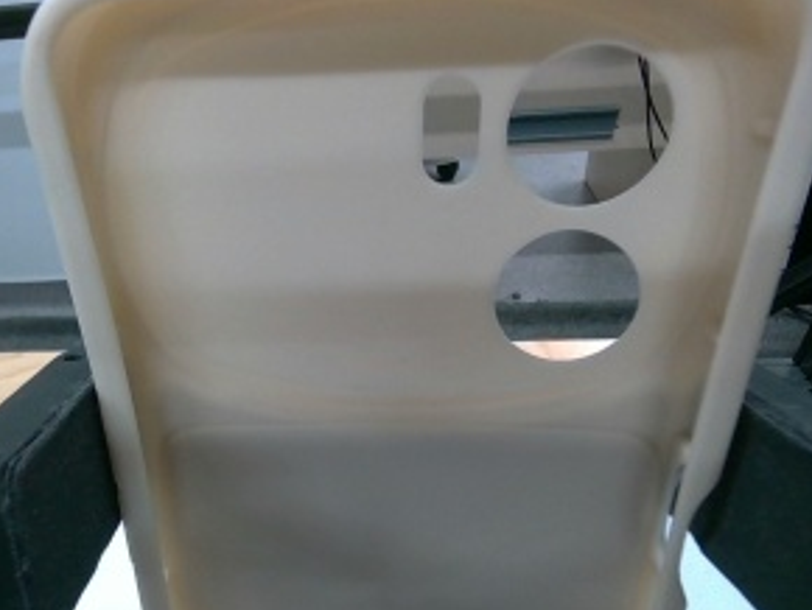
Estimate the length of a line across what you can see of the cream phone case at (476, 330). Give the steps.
Real span ≈ 7.5 cm
Endpoints: (85, 330), (760, 330)
Span in the image = 760 - 85 = 675 px
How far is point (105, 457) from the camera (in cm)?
7.8
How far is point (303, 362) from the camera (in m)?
0.076
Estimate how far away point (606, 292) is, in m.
1.414
